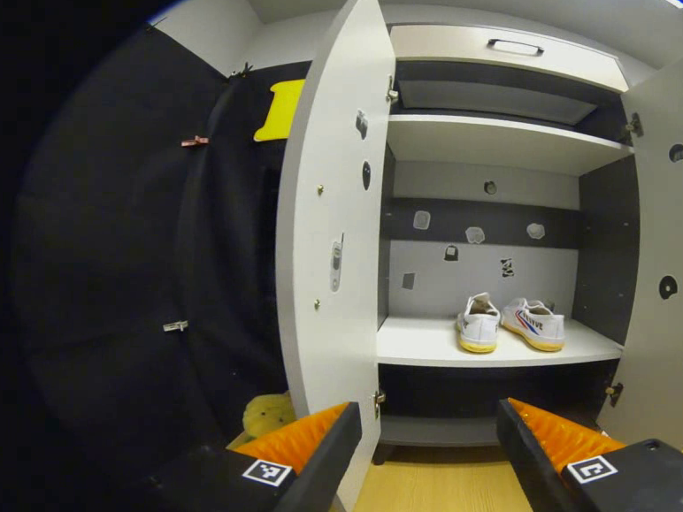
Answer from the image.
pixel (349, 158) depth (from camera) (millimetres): 266
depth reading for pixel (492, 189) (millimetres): 587
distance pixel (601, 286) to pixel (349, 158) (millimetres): 569
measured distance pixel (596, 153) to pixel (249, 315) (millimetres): 1060
